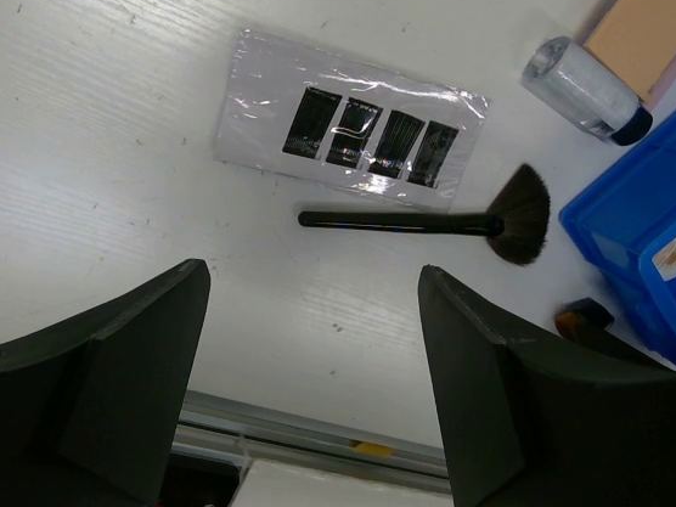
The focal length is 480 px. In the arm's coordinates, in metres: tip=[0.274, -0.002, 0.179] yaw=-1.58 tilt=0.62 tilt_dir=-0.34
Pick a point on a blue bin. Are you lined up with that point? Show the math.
Blue bin: pixel (658, 193)
Where the gripper would land if lowered vertically: (261, 170)
Gap right in the picture ≈ 0.256 m
Gap up in the picture ≈ -0.015 m
Picture right, in the arm's axes = (cos(yaw), sin(yaw)) = (cos(-1.58), sin(-1.58)) = (-0.009, -1.000)
Picture up, in the arm's axes = (-sin(yaw), cos(yaw)) = (1.000, -0.009)
Move = gap right × picture right + gap up × picture up = 0.256 × (-0.009, -1.000) + (-0.015) × (1.000, -0.009) = (-0.017, -0.256) m
Target = tip + move = (0.274, -0.002) + (-0.017, -0.256) = (0.257, -0.258) m
Length of the move = √((-0.017)² + (-0.256)²) = 0.257 m
Lined up (within 0.02 m)? 0.257 ≥ 0.02, so no
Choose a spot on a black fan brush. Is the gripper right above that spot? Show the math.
Black fan brush: pixel (514, 224)
Where the gripper would land if lowered vertically: (261, 170)
Gap right in the picture ≈ 0.184 m
Gap up in the picture ≈ -0.046 m
Picture right, in the arm's axes = (cos(yaw), sin(yaw)) = (cos(-1.58), sin(-1.58)) = (-0.009, -1.000)
Picture up, in the arm's axes = (-sin(yaw), cos(yaw)) = (1.000, -0.009)
Move = gap right × picture right + gap up × picture up = 0.184 × (-0.009, -1.000) + (-0.046) × (1.000, -0.009) = (-0.048, -0.184) m
Target = tip + move = (0.274, -0.002) + (-0.048, -0.184) = (0.226, -0.186) m
Length of the move = √((-0.048)² + (-0.184)²) = 0.190 m
Lined up (within 0.02 m)? 0.190 ≥ 0.02, so no
